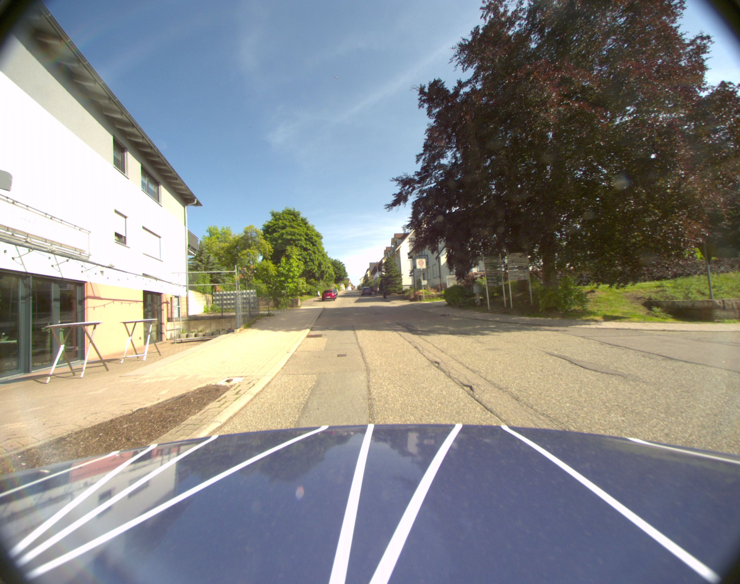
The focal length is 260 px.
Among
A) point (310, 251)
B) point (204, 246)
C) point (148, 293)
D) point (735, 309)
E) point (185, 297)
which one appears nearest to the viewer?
point (735, 309)

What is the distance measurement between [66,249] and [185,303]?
9.10 meters

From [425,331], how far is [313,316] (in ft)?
27.1

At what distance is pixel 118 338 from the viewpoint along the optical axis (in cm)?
963

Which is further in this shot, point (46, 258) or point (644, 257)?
point (644, 257)

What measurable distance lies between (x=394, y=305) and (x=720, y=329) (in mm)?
16290

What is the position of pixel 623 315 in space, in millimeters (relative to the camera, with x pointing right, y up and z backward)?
(9866, -793, -10157)

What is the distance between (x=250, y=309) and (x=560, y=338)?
12276 millimetres

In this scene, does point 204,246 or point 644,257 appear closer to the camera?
point 644,257

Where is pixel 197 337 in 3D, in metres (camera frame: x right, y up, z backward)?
(-7.90, -1.92, -11.80)

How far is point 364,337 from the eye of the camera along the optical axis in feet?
28.9

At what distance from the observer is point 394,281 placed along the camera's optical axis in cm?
4233

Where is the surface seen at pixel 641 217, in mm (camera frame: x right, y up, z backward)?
(8013, 2303, -7702)

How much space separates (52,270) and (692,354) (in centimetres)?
1552

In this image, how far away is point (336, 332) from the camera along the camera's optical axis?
10030 mm

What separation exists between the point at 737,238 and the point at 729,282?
42.3 m

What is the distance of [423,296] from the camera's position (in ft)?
76.3

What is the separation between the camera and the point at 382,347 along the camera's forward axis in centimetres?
722

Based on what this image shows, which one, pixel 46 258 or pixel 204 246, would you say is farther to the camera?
pixel 204 246

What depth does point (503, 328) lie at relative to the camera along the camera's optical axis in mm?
9487

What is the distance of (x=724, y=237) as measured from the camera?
34635 mm

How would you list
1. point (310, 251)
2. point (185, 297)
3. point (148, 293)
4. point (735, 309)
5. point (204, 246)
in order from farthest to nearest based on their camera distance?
point (310, 251) → point (204, 246) → point (185, 297) → point (148, 293) → point (735, 309)

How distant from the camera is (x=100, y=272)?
8.70 meters
